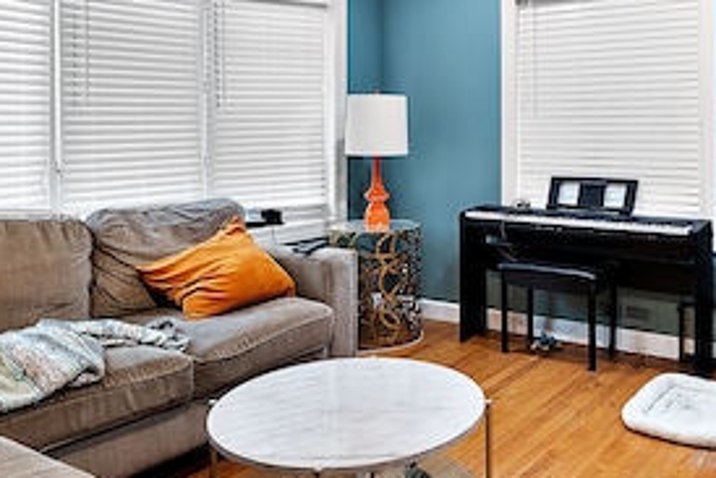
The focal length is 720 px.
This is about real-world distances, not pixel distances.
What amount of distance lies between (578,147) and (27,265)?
9.01 feet

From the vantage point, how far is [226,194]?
424cm

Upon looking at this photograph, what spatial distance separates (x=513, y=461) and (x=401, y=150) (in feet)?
6.51

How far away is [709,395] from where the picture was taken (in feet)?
10.1

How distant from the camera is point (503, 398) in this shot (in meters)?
3.37

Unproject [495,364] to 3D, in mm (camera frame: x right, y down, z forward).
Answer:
(748, 652, 3822)

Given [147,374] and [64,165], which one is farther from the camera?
[64,165]

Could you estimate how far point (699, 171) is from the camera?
11.5ft

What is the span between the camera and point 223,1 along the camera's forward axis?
13.3 ft

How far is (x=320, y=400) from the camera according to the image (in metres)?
2.24

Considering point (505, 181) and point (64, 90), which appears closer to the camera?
point (64, 90)

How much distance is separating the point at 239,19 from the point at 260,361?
2.12 metres

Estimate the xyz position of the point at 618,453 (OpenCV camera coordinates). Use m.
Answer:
(1.02, 0.82, 2.74)

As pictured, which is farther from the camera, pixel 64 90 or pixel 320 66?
pixel 320 66

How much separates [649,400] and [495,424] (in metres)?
0.70

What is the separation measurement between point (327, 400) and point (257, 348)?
0.71 m

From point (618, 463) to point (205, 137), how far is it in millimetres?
2688

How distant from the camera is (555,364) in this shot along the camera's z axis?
149 inches

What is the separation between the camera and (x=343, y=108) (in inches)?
177

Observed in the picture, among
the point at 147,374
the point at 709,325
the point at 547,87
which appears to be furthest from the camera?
the point at 547,87

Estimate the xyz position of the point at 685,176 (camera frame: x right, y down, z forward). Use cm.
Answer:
(177, -33, 359)

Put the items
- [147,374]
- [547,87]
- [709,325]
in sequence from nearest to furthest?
[147,374]
[709,325]
[547,87]

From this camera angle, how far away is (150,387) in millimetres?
2575
